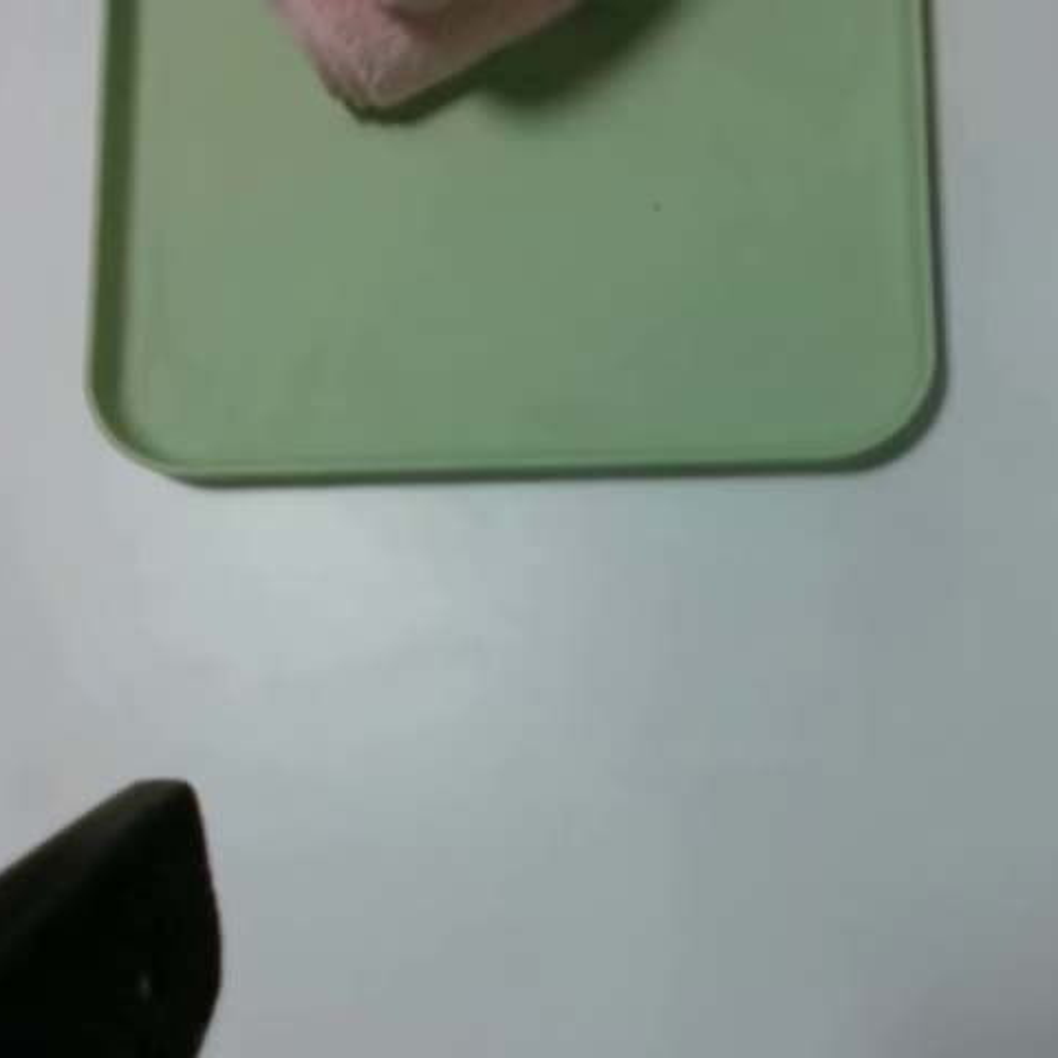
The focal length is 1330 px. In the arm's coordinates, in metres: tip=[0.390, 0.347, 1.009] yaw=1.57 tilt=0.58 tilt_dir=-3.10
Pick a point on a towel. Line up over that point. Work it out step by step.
Towel: at (406, 40)
Where the gripper would land: (732, 800)
Error right in the picture ≈ -0.096 m
Error up in the picture ≈ 0.232 m
Picture right, in the arm's axes = (cos(yaw), sin(yaw)) = (cos(1.57), sin(1.57)) = (0.001, 1.000)
Picture up, in the arm's axes = (-sin(yaw), cos(yaw)) = (-1.000, 0.001)
Move = error right · picture right + error up · picture up = -0.096 · (0.001, 1.000) + 0.232 · (-1.000, 0.001) = (-0.232, -0.096) m
New position = tip + move = (0.390, 0.347) + (-0.232, -0.096) = (0.158, 0.251) m
Length of the move = √((-0.232)² + (-0.096)²) = 0.251 m
Lined up before the move (within 0.02 m)? 0.251 ≥ 0.02, so no
